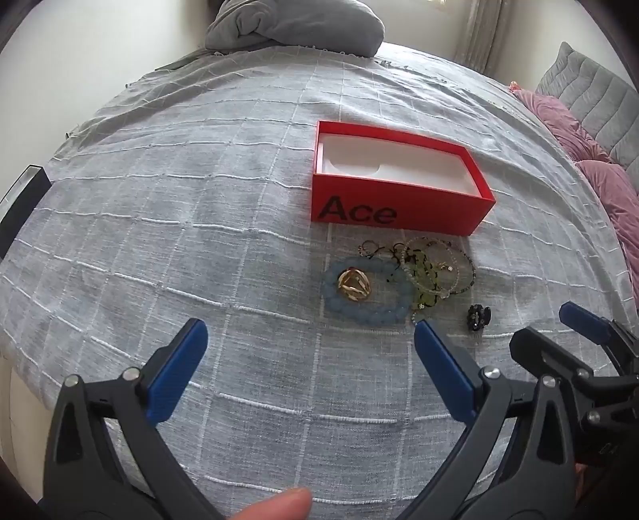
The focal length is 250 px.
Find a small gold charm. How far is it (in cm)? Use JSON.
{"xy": [354, 284], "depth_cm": 20.0}
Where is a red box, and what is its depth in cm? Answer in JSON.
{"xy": [378, 181], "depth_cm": 18.4}
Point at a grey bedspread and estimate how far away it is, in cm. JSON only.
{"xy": [174, 212], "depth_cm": 23.2}
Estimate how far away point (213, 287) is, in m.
0.19
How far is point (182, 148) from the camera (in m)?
0.29
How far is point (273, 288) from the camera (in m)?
0.19
